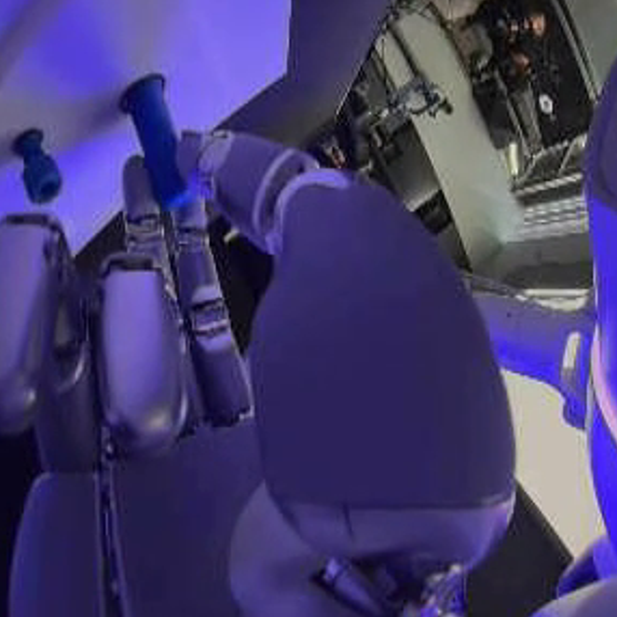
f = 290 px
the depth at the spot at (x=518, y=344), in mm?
It's 386 mm away.
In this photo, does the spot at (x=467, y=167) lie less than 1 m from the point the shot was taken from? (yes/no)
No.
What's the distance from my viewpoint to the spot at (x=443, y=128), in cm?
It's roughly 237.5 cm from the lens.
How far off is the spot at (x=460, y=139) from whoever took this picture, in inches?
The camera is 94.7 in from the spot at (x=460, y=139).
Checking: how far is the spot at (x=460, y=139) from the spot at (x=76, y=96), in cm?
Around 304.9 cm, point to point.
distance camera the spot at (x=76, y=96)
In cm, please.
6.7 cm from the camera.
